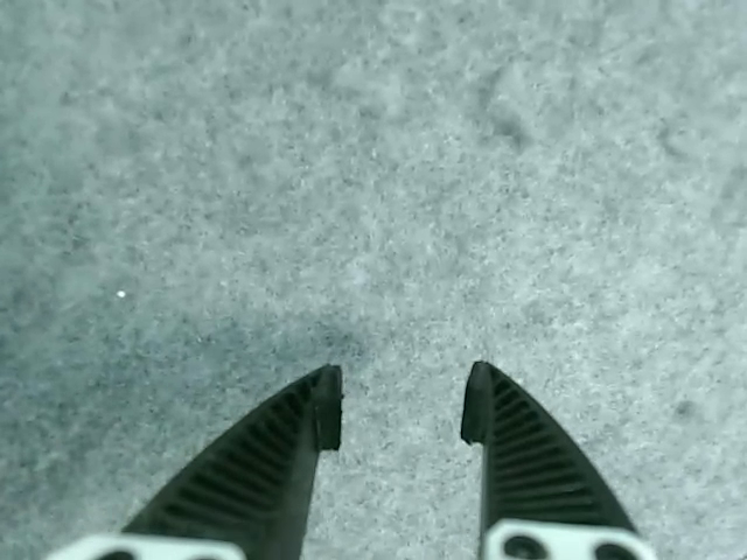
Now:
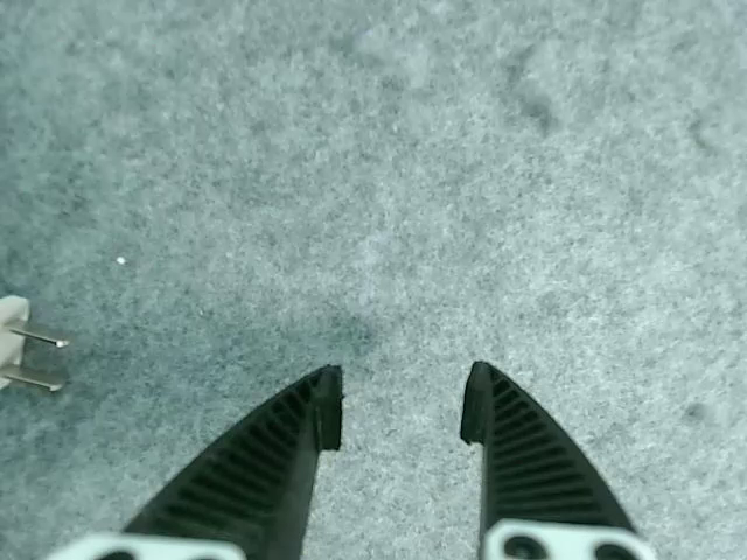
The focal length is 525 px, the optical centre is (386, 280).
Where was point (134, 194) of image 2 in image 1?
[131, 230]
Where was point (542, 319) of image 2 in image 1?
[528, 327]
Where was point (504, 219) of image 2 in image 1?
[485, 234]
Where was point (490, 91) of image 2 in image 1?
[463, 114]
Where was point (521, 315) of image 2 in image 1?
[507, 325]
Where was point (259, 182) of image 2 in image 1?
[249, 212]
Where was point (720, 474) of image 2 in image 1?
[715, 469]
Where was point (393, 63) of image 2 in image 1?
[370, 93]
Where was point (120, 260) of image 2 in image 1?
[121, 294]
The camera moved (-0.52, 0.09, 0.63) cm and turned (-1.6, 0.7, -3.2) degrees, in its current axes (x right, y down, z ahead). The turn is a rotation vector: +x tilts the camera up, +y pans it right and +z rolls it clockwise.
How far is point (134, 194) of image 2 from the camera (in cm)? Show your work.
Same point in image 1: (131, 230)
Lens distortion: small
Corrected for the turn = (131, 230) rotated by (1.6, -0.7, 3.2) degrees = (126, 200)
Shift in x = 126 - 134 = -8 px, too small to triangulate
Estimated depth ≈ 13.5 cm
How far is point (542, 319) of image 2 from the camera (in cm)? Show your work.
Same point in image 1: (528, 327)
Lens distortion: small
Corrected for the turn = (528, 327) rotated by (1.6, -0.7, 3.2) degrees = (518, 320)
Shift in x = 518 - 542 = -24 px
Pixels from centre = 518 - 386 = 132 px
Depth = (focal length · move right - pixels from centre · move ahead) / shift = (525 · (-0.52) - 132 · 0.63) / (-24) = (-273 - 83.16) / (-24) = -356.16 / (-24) = 14.8 cm
